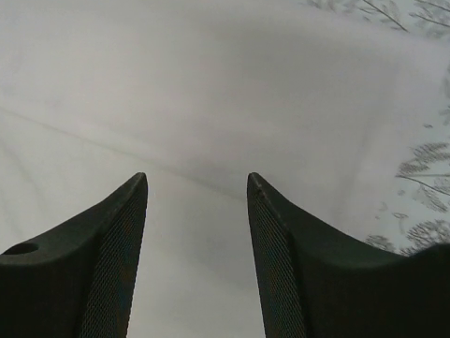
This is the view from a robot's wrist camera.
How much further along its pointing direction must the tool tip go to reach the level of the white cloth at (61, 74)?
Answer:
90 millimetres
Determine whether the white cloth at (61, 74) is positioned to the right of the gripper in the frame. Answer yes or no.
Answer:
no
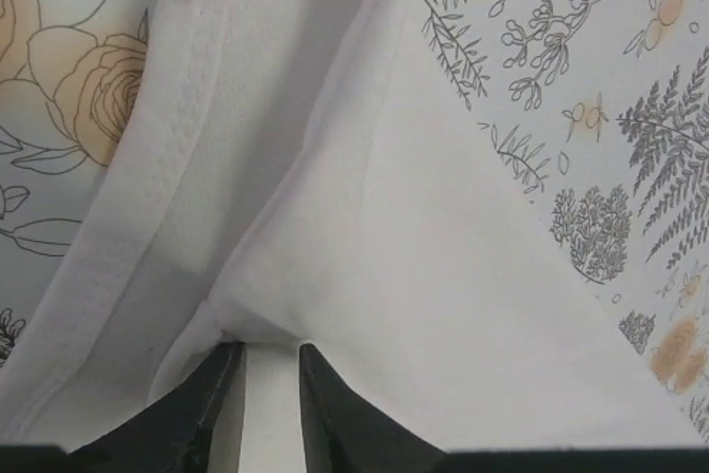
How much further along its pointing direction must the tool tip go to reach the level of the white cloth at (304, 188)?
Answer:
26 millimetres
